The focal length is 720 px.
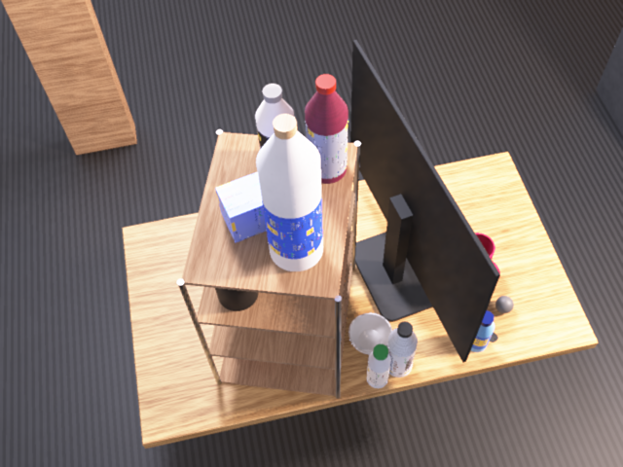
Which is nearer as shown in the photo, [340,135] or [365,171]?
[340,135]

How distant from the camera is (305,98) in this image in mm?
2777

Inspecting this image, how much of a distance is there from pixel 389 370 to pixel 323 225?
457mm

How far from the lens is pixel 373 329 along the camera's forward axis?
5.207ft

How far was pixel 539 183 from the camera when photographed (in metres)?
2.53

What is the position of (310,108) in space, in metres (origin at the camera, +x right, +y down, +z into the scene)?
(-0.002, -0.196, 1.131)

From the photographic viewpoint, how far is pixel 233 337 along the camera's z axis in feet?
4.67

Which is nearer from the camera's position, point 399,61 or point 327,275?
point 327,275

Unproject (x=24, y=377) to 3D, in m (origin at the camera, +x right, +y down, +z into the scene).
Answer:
(-0.875, 0.438, 2.200)

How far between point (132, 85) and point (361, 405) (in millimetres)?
1561

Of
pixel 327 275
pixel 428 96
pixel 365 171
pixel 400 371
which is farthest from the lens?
pixel 428 96

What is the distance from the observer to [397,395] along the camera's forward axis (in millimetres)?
2134

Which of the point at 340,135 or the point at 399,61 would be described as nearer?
the point at 340,135

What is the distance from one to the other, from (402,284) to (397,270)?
0.197ft

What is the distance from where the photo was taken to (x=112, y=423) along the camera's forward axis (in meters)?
2.11

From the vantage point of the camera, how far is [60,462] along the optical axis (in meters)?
2.06

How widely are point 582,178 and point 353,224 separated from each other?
1.35 metres

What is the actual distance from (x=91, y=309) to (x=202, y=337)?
111.0 cm

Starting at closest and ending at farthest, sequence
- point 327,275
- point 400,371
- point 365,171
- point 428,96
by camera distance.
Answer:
point 327,275, point 400,371, point 365,171, point 428,96

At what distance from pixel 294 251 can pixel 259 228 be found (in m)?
0.11

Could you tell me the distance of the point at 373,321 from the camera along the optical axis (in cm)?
158.3

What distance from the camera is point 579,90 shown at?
9.043 feet

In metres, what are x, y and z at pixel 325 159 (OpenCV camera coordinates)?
(0.023, -0.124, 1.197)
